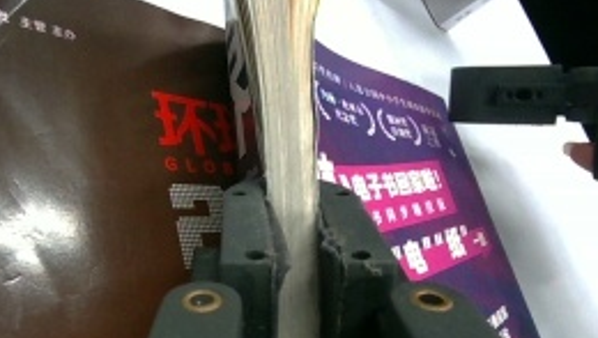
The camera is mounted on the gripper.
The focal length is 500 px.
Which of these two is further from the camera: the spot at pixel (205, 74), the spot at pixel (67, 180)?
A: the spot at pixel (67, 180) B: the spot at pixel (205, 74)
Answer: B
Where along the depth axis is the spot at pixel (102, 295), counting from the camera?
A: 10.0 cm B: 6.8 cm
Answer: A
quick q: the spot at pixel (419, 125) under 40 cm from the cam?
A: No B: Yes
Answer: B
